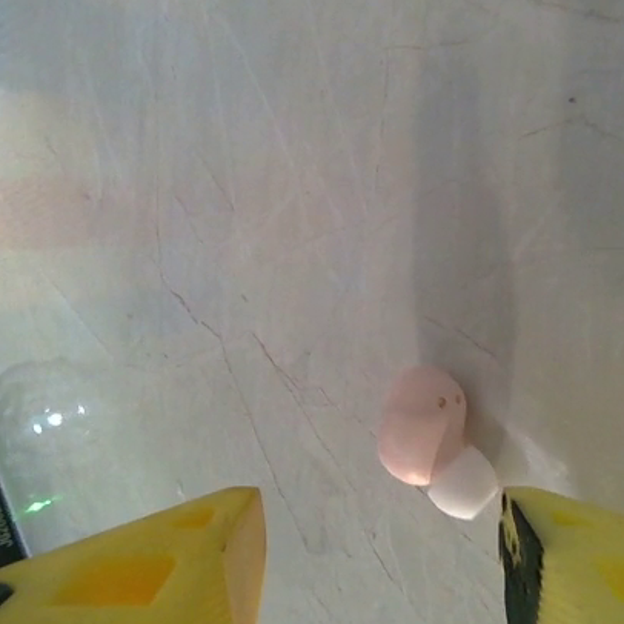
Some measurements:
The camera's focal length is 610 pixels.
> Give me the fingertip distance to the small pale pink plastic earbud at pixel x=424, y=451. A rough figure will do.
~20 millimeters
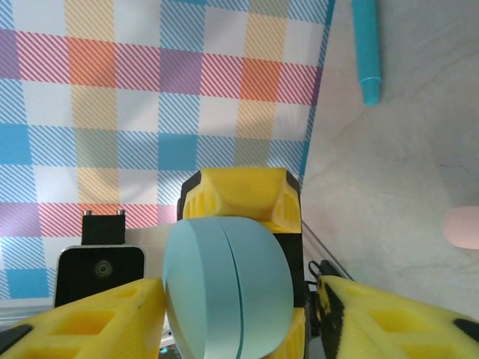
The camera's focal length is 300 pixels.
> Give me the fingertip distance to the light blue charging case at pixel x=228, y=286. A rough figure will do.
~28 millimeters
